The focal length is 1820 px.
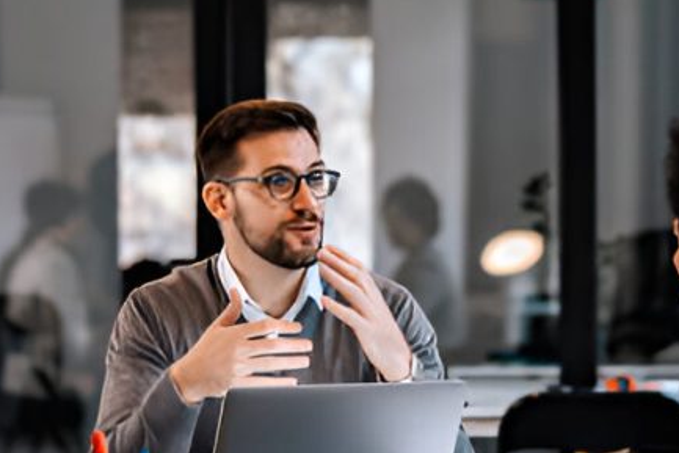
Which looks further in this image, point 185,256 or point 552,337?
point 552,337

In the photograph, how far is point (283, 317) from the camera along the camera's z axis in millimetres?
3275

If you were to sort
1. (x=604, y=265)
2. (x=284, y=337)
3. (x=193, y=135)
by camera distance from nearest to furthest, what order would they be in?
(x=284, y=337), (x=193, y=135), (x=604, y=265)

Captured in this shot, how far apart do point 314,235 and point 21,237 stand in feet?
5.61

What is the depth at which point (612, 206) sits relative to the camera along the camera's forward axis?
277 inches

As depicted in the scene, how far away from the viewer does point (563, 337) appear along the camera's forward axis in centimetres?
483

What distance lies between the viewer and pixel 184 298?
10.8ft

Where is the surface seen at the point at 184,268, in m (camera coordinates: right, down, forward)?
(-0.29, 0.08, 3.39)

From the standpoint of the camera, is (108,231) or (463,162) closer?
(108,231)

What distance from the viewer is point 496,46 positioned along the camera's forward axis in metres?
7.35

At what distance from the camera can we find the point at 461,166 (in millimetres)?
7306

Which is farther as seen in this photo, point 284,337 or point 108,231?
point 108,231

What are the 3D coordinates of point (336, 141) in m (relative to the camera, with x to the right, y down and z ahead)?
(-0.01, -0.34, 7.22)

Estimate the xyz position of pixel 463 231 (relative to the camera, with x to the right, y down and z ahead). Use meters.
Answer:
(0.48, 0.02, 7.17)

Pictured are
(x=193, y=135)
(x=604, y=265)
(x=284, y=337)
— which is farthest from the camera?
(x=604, y=265)

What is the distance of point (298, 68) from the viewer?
735 centimetres

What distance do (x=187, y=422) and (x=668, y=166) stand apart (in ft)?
2.92

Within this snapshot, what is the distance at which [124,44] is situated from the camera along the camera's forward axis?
4.83 meters

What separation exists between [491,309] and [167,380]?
4.11 metres

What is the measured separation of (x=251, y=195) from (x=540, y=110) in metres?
4.15

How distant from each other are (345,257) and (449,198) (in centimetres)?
422

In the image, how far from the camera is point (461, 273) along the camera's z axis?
7.02 m

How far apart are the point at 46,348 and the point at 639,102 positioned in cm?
305
